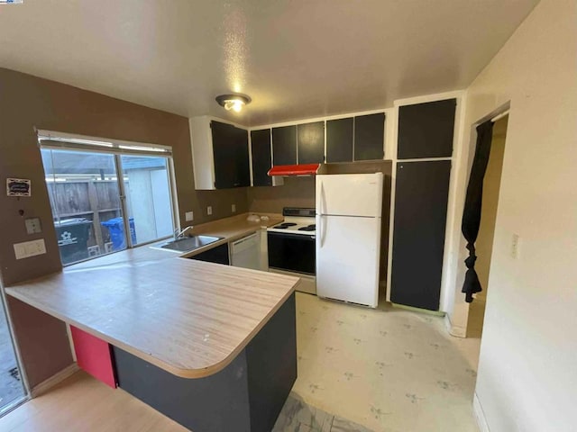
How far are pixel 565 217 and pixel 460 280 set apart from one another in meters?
1.62

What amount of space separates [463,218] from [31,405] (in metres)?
3.46

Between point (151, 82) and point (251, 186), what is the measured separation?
2139mm

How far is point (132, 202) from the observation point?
94.7 inches

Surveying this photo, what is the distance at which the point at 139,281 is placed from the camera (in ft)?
5.27

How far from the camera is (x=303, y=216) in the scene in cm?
356

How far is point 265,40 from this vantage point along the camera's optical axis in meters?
1.29

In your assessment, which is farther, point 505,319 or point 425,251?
point 425,251

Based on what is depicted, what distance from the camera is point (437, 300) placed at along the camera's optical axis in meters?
2.50

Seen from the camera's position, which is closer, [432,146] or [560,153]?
[560,153]

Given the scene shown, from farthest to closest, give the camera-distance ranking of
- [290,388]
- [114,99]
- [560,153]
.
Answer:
[114,99] > [290,388] > [560,153]

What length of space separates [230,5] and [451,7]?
3.27 ft

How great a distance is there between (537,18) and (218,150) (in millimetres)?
2753

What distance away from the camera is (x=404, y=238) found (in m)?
2.54

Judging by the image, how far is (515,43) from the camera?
1257mm

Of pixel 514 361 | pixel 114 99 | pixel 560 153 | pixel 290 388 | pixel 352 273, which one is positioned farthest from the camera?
pixel 352 273

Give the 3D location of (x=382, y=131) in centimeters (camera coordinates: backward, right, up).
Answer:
(-268, 107, 96)

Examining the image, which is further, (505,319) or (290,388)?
(290,388)

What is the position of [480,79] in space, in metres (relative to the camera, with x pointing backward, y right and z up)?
(-1.77, 1.45, 1.03)

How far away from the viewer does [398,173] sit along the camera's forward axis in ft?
8.09

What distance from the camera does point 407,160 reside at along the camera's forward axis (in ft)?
7.89

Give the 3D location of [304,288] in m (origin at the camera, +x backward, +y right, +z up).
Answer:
(-3.15, 0.21, -0.97)

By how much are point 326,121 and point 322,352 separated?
8.32 ft
